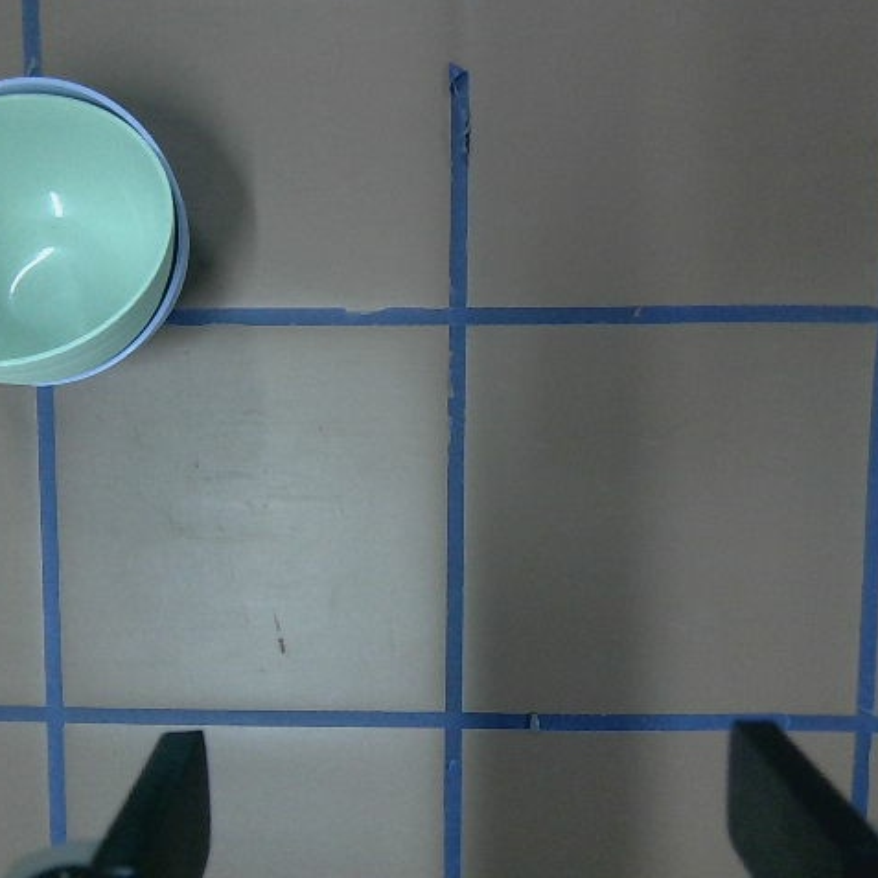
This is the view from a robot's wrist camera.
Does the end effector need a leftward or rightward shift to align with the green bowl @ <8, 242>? From what I can see, left.
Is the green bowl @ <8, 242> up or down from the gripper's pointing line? Go up.
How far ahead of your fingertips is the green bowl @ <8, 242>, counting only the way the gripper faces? 327 mm or so.
